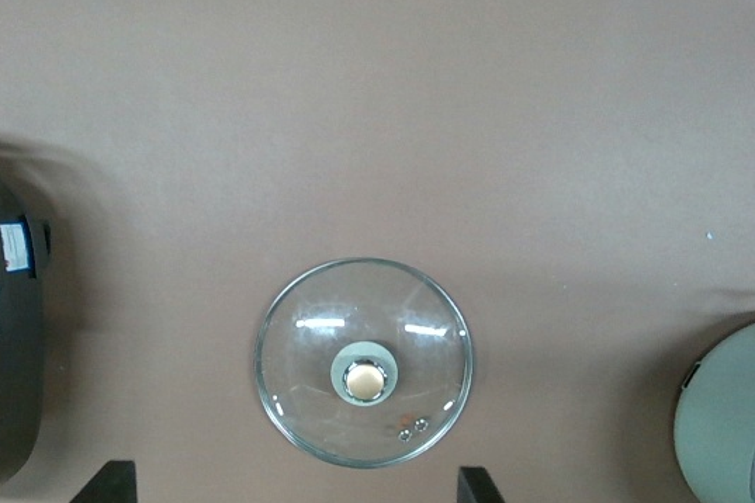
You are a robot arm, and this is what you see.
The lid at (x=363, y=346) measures 24.2 centimetres across.
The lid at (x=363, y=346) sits 58.6 centimetres from the camera.
